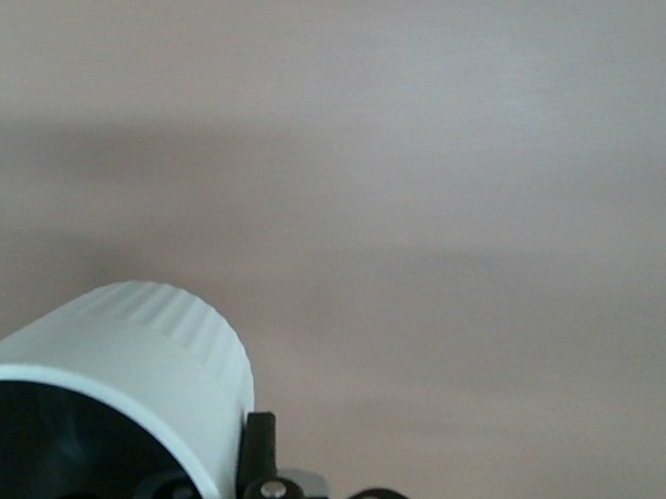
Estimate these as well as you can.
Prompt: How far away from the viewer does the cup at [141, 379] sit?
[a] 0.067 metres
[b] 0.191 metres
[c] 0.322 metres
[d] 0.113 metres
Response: [d]

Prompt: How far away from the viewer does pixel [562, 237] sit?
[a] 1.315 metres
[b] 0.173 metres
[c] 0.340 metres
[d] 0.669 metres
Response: [c]

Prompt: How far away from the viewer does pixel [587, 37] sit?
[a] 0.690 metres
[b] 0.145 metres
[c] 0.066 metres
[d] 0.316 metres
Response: [d]

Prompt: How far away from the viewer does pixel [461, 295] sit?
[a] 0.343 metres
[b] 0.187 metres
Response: [a]

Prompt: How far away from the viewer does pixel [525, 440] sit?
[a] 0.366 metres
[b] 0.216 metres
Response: [a]

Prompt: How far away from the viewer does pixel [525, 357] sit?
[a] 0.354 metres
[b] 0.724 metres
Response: [a]

